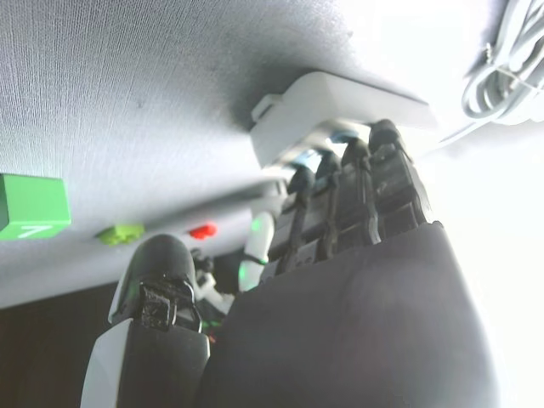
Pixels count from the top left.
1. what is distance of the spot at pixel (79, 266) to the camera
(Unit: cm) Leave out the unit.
36.3
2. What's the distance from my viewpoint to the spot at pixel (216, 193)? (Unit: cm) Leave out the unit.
27.5
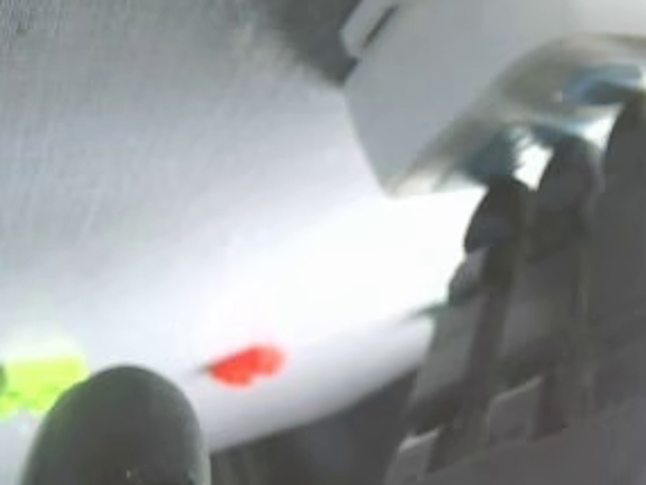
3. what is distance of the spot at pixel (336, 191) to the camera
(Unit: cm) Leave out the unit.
23.5
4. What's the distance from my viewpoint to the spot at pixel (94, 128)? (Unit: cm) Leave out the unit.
16.4
